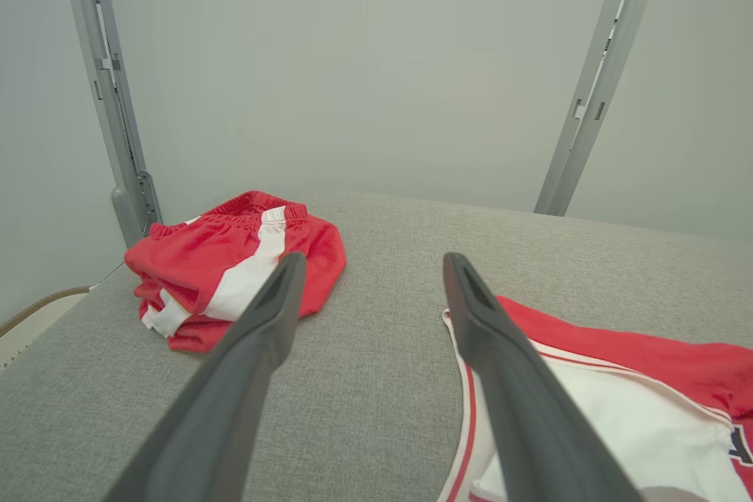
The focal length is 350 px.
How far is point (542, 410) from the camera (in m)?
0.061
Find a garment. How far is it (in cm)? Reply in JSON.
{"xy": [202, 261], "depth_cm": 26.7}
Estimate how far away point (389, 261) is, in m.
0.354
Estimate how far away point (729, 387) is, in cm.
22.1
